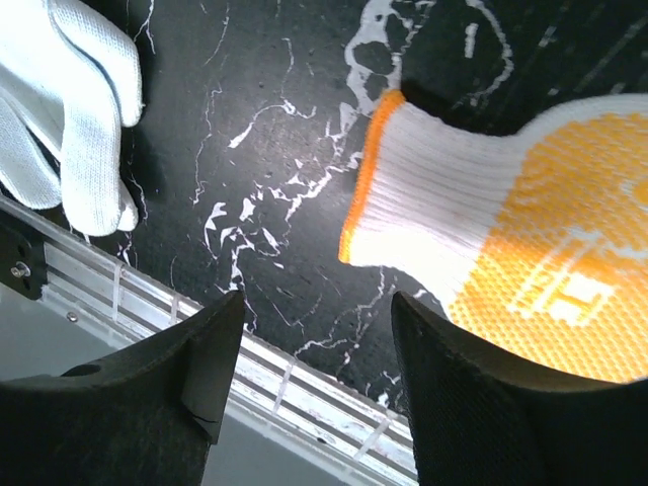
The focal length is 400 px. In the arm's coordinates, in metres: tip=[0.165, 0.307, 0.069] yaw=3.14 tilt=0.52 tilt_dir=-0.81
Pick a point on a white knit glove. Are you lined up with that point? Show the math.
White knit glove: at (71, 78)
Spot straight below the gripper: (351, 251)
Gap right in the image: about -0.143 m
Gap up in the image: about 0.070 m
Image right, in the arm's axes = (cos(yaw), sin(yaw)) = (cos(3.14), sin(3.14)) = (-1.000, 0.002)
Image up, in the arm's axes = (-sin(yaw), cos(yaw)) = (-0.002, -1.000)
Move = gap right * image right + gap up * image up = -0.143 * (-1.000, 0.002) + 0.070 * (-0.002, -1.000) = (0.143, -0.070) m
New position = tip + move = (0.165, 0.307) + (0.143, -0.070) = (0.308, 0.237) m
Length of the move = sqrt(0.143^2 + (-0.070)^2) = 0.159 m
Lined up (within 0.02 m)? 0.159 >= 0.02, so no
